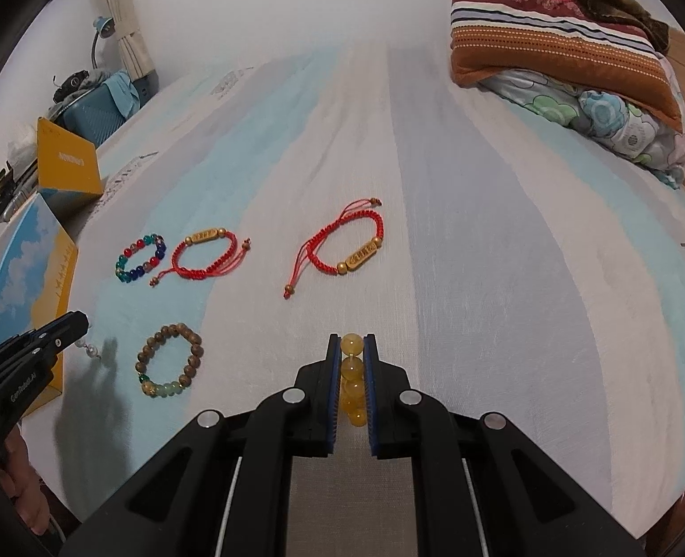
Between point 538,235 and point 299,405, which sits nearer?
point 299,405

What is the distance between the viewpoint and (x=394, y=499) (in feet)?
0.359

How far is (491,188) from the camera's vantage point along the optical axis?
0.253 m

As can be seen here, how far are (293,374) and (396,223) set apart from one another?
0.145m

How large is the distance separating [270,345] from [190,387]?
0.066m

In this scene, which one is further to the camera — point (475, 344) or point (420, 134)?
point (420, 134)

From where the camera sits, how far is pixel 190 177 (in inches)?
12.75

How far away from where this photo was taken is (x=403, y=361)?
156 mm

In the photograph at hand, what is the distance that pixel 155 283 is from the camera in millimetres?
204

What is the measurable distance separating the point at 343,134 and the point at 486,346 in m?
0.332

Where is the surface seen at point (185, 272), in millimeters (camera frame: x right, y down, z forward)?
(-131, -5, 202)

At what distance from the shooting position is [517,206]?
0.763 ft

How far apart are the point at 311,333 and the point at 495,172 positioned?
0.278 m

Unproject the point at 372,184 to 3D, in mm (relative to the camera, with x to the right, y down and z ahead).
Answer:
(30, -95, 264)

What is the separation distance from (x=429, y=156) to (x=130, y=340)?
0.369 metres

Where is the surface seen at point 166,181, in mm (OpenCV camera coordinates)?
(-267, -143, 332)

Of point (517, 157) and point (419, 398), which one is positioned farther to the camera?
point (517, 157)

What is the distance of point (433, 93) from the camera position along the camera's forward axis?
1.618 feet

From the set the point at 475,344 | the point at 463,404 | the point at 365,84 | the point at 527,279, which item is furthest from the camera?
the point at 365,84

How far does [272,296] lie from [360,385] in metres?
0.105

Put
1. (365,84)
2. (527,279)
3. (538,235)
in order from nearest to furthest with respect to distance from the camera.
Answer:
(527,279)
(538,235)
(365,84)

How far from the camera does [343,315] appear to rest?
17.7 centimetres

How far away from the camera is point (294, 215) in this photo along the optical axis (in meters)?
0.240
